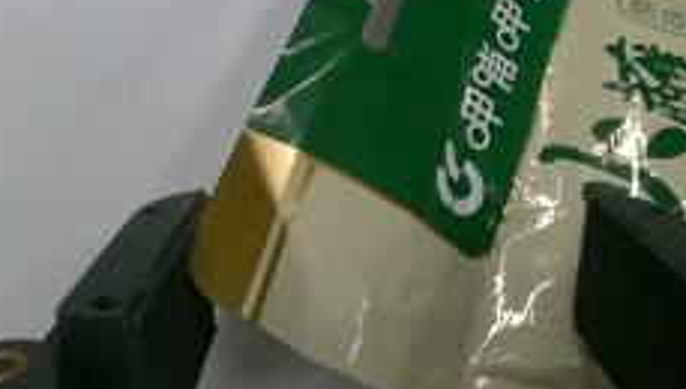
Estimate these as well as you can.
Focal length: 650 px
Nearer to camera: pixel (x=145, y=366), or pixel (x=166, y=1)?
pixel (x=145, y=366)
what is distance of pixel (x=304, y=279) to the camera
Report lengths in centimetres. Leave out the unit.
9.4
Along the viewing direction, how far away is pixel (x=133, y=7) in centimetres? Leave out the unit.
14.0
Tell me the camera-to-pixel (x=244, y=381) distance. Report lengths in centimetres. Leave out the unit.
11.0
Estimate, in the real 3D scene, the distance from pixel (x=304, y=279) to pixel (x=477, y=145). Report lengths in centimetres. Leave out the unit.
4.4
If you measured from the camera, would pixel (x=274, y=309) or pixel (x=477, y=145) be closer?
pixel (x=274, y=309)
